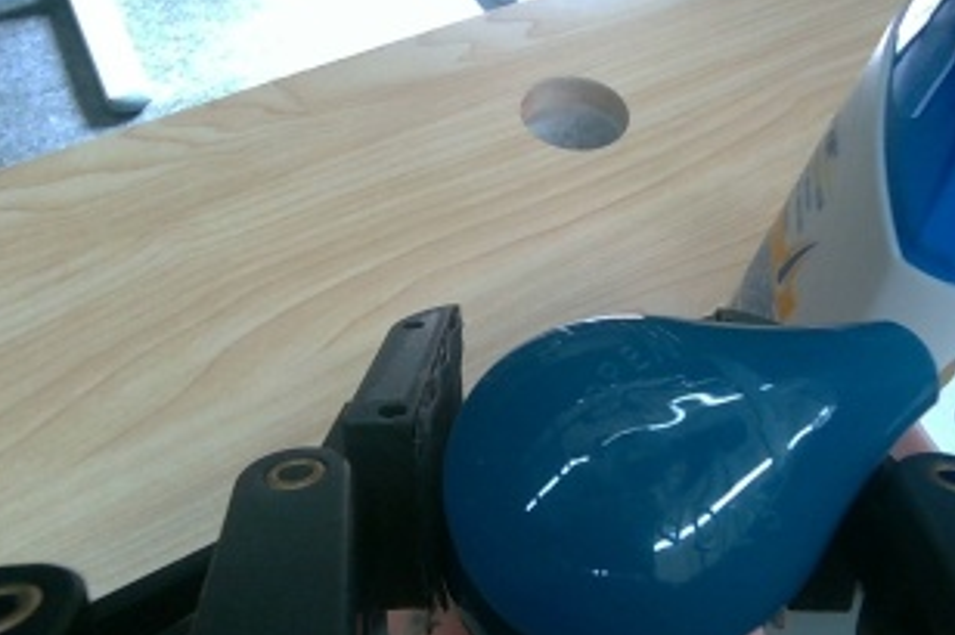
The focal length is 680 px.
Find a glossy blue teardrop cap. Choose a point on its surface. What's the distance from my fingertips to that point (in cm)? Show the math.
Where the fingertips would meet: at (582, 386), depth ≈ 11.4 cm
Glossy blue teardrop cap: at (668, 447), depth ≈ 7.2 cm
Ahead = object depth - fingertip depth = 7.2 - 11.4 = -4.2 cm
Right of the fingertips ≈ 0.6 cm
Down from the fingertips ≈ 0.4 cm
Total distance = sqrt(ahead^2 + right^2 + down^2) = sqrt((-4.2)^2 + 0.6^2 + 0.4^2) = 4.3 cm
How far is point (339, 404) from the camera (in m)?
0.226
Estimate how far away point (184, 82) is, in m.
1.170
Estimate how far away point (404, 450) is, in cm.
7.7
